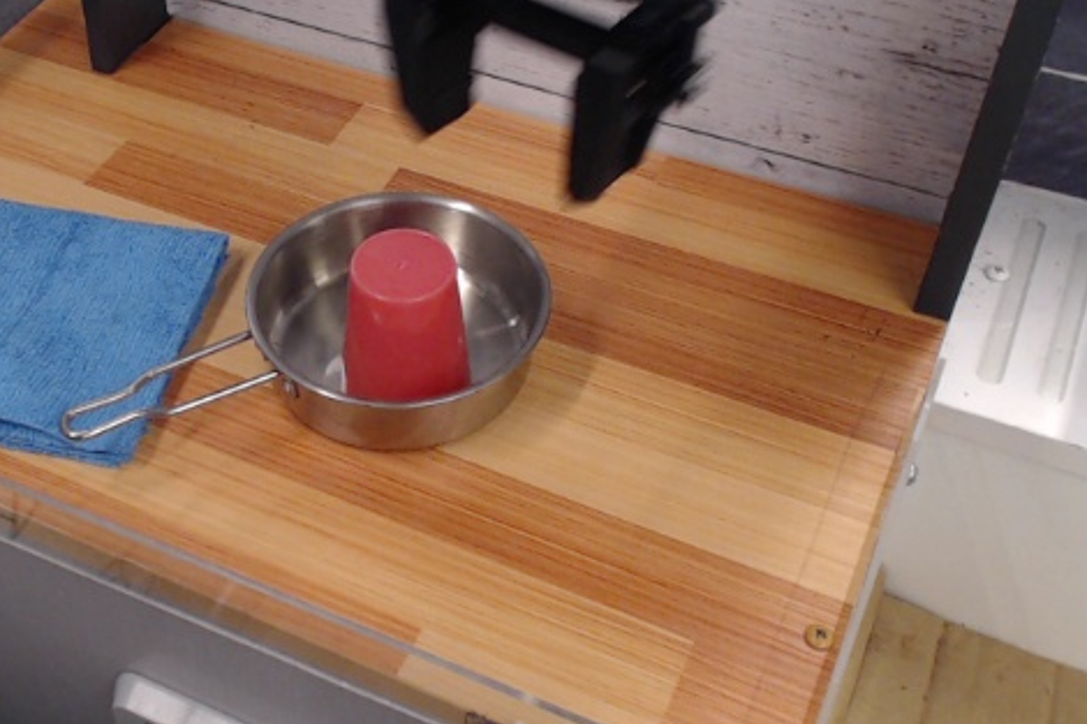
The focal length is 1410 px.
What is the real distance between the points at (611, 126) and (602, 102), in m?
0.007
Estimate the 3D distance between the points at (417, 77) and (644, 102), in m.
0.069
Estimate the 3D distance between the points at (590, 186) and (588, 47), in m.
0.037
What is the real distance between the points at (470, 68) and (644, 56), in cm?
8.0
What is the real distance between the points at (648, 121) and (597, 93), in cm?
3.1
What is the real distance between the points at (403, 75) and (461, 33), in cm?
2.1
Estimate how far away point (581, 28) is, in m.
0.365
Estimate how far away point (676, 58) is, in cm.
35.0
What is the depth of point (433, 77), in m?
0.405
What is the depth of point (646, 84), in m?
0.357
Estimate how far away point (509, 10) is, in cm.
37.4
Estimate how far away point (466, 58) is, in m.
0.414
